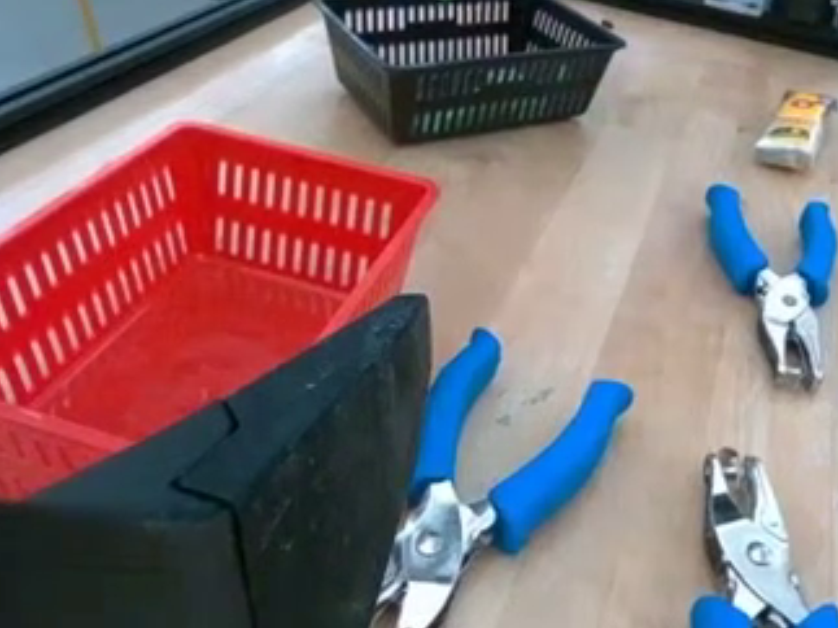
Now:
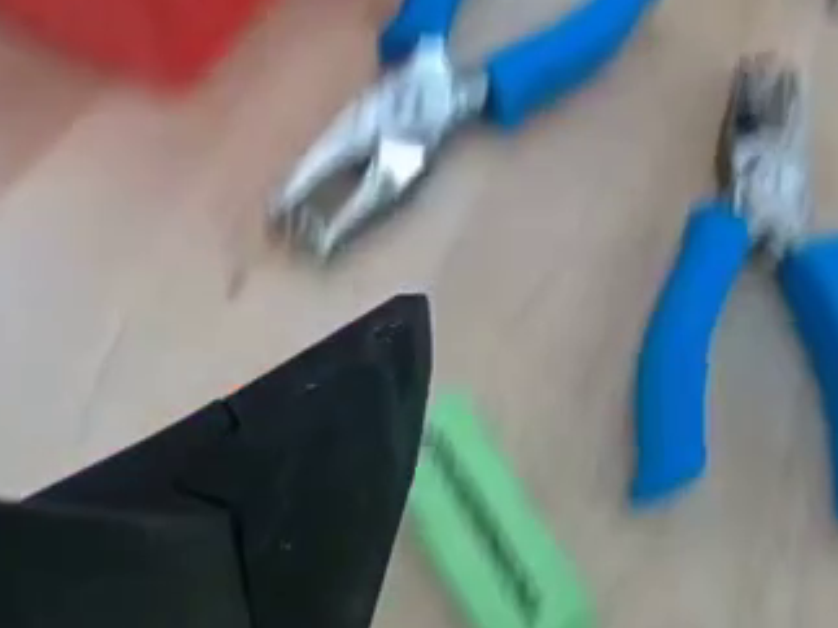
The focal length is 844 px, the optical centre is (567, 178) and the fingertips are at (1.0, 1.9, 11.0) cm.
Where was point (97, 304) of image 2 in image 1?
out of view
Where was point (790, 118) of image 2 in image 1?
[760, 495]
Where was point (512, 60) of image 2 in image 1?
[512, 488]
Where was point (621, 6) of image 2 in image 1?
[597, 421]
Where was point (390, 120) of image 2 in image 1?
[413, 564]
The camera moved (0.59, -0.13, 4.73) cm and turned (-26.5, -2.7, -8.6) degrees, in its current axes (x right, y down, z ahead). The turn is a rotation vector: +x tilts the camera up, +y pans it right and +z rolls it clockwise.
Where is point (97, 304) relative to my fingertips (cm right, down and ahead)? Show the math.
In image 1: out of view, so can't triangulate
Depth by eye ≈ 19.3 cm
Right of the camera ≈ -10.9 cm
Down from the camera ≈ 2.9 cm
From the fingertips = (right, down, depth) - fingertips = (-10.9, 2.9, 19.3) - (1.0, 1.9, 11.0) = (-11.9, 1.0, 8.3) cm
Between the fingers? no
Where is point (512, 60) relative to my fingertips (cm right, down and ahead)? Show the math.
In image 1: (512, 488)
Lens distortion: small
Without the rotation = (512, 488) rotated by (26.5, 2.7, 8.6) degrees = (540, 77)
Parallax in x = 540 - 512 = 28 px
Pixels from centre = 540 - 567 = -27 px
Depth = (focal length * move right - pixels from centre * move ahead) / parallax = (844 * 0.59 - (-27) * 4.73) / 28 = (497.96 - (-127.71)) / 28 = 625.67 / 28 = 22.3 cm
Right of the camera = (x - centre x) * depth / focal length = (512 - 567) * 22.3 / 844 = -1.5 cm
Down from the camera = (y - centre y) * depth / focal length = (60 - 178) * 22.3 / 844 = -3.1 cm
From the fingertips = (right, down, depth) - fingertips = (-1.5, -3.1, 22.3) - (1.0, 1.9, 11.0) = (-2.5, -5.0, 11.3) cm
Between the fingers? no
